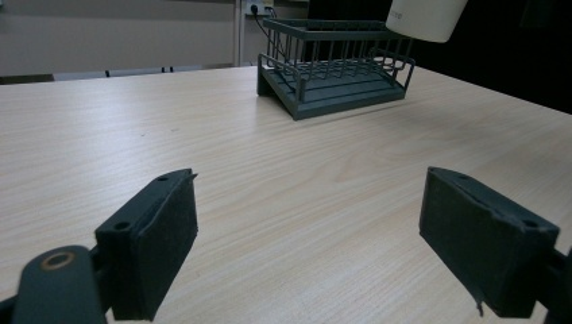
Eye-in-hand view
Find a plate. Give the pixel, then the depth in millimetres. Plate not visible
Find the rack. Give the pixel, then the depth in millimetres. (x=337, y=69), 495 mm
